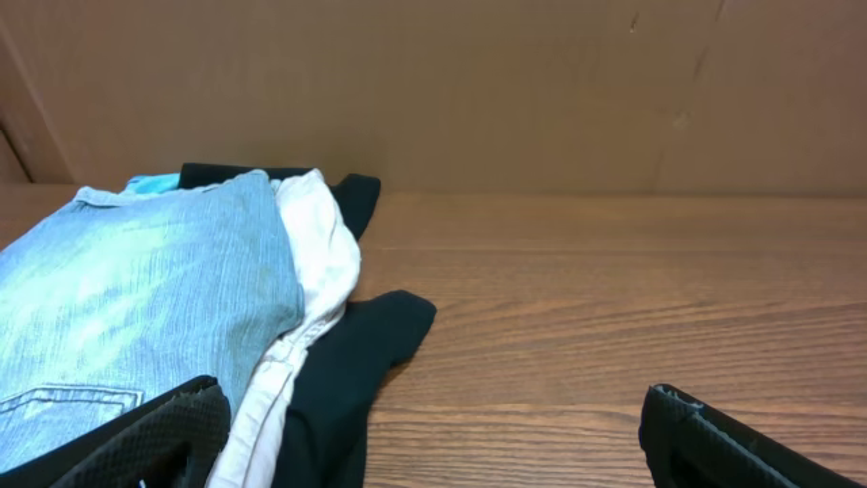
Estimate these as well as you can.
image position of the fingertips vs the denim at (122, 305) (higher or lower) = lower
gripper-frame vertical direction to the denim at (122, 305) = down
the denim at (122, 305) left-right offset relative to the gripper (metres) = left by 0.195
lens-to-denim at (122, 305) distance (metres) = 0.272
